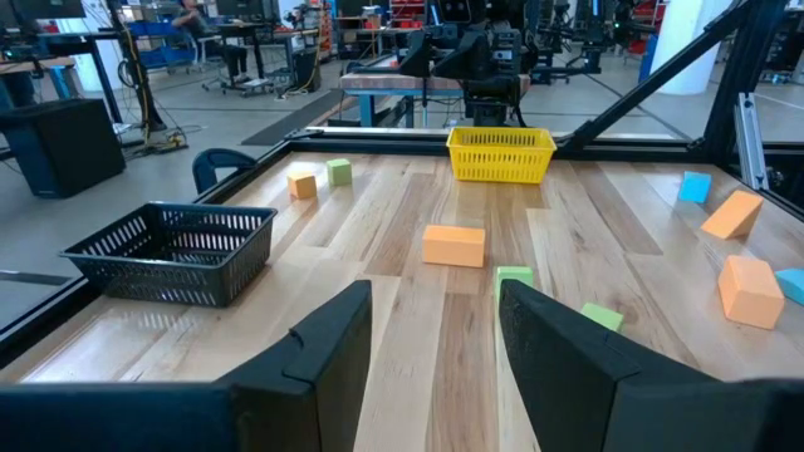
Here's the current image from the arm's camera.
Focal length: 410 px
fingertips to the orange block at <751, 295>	337 mm.
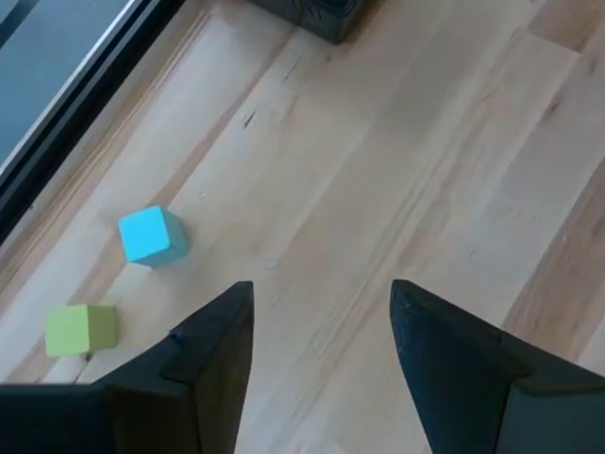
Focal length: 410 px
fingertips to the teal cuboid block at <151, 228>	178 mm.
